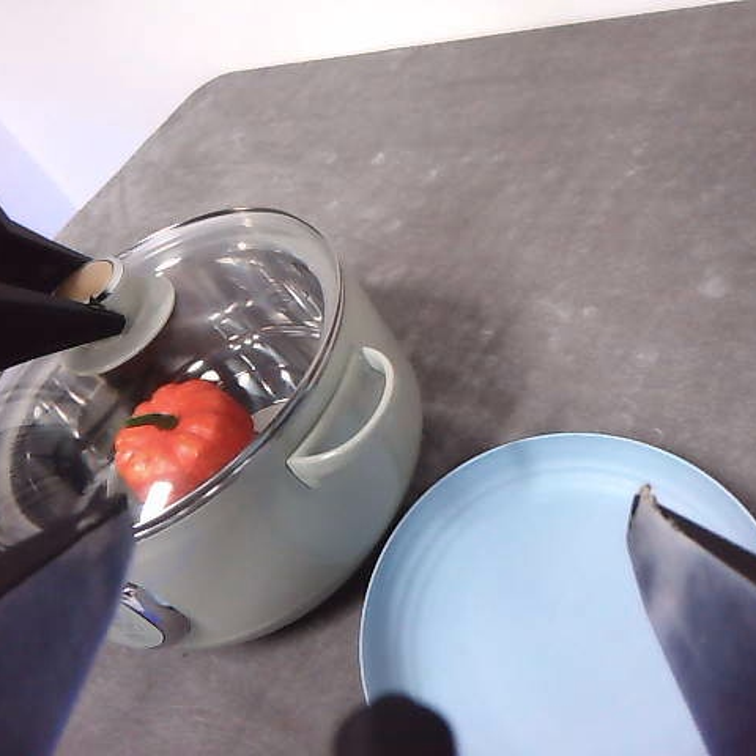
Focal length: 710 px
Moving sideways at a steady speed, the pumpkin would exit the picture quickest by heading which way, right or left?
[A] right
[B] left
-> B
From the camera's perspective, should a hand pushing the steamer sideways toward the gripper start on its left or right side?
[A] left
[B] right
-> A
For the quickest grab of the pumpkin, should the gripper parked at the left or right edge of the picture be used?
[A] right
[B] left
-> B
